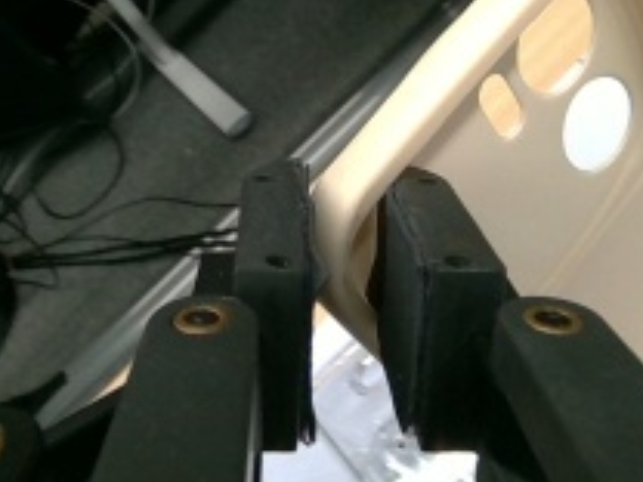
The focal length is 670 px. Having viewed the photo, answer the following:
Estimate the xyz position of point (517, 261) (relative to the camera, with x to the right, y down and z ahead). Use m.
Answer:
(0.042, 0.004, 0.145)

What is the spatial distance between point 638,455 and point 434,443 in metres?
0.04

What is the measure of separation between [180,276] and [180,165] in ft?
0.92

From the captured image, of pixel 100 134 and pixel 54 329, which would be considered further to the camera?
pixel 100 134

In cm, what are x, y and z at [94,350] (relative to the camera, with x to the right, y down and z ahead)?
(-44.7, 21.6, 131.1)

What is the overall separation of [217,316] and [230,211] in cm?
127.6

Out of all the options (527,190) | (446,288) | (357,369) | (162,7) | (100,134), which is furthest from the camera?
(162,7)

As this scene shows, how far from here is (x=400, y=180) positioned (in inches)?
4.05

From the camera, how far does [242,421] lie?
0.202 feet

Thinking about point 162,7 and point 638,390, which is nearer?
point 638,390

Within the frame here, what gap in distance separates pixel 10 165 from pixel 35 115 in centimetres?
21.0

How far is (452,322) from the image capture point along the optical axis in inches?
3.25

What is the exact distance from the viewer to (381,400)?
34.1cm

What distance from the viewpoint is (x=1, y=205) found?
5.439 ft

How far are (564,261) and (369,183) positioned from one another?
74 mm

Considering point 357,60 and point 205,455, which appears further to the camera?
point 357,60

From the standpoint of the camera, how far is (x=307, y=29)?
1.51 metres

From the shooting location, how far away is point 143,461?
2.24 inches

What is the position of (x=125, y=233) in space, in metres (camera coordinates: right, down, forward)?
(-0.422, -0.017, 1.429)

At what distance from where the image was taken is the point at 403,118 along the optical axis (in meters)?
0.10

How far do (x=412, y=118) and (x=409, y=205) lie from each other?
0.047 ft

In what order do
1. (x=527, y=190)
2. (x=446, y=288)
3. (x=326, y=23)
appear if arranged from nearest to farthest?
(x=446, y=288) < (x=527, y=190) < (x=326, y=23)

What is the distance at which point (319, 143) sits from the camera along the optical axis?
1.33 m
